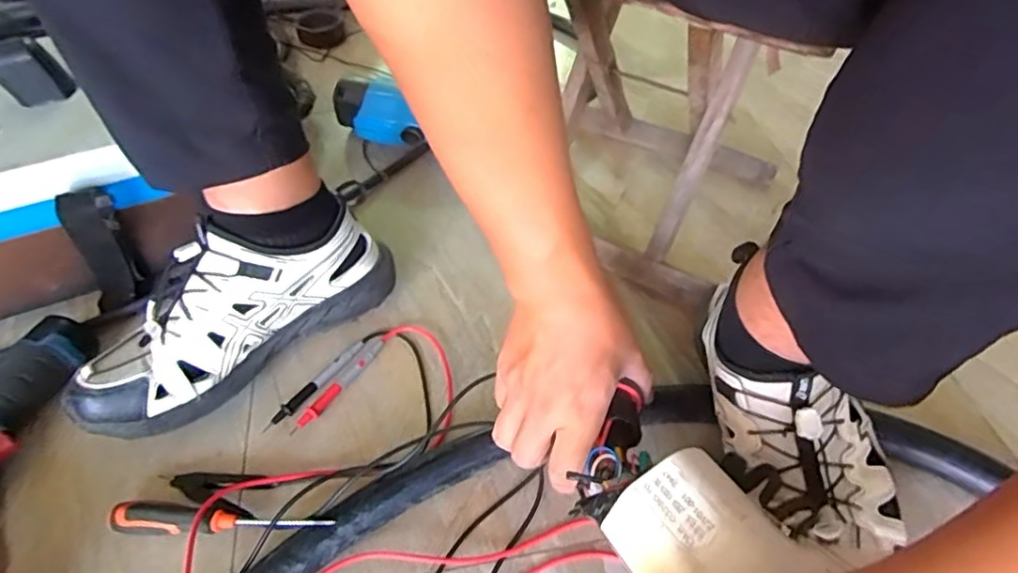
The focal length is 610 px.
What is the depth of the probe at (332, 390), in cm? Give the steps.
Opposite edges: (383, 338), (291, 433)
True span ≈ 11.3 cm
Span in the image = √((383 - 291)² + (433 - 338)²) = 132 px
Depth = focal length × true span / span in the image = 610 × 11.3 / 132 = 52.2 cm
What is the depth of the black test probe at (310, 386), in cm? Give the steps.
Opposite edges: (264, 430), (363, 342)
True span ≈ 11.4 cm
Span in the image = √((363 - 264)² + (430 - 342)²) = 132 px
Depth = focal length × true span / span in the image = 610 × 11.4 / 132 = 52.7 cm
